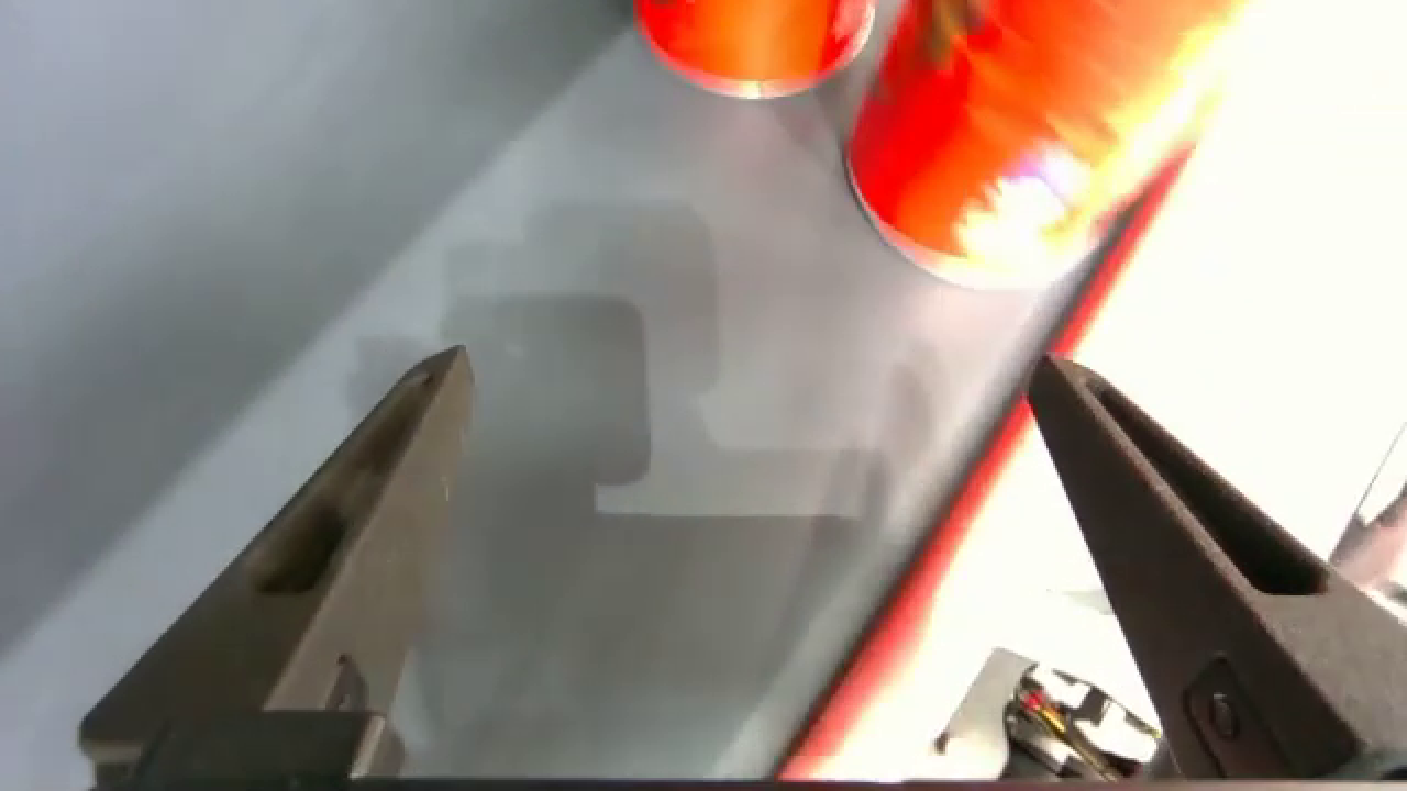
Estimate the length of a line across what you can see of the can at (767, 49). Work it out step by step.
Actual size ≈ 5.7 cm
Opposite edges: (654, 49), (860, 49)
Apparent size = 860 - 654 = 206 px
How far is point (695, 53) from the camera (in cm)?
18.8
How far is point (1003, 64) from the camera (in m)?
0.13
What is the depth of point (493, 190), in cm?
18.7
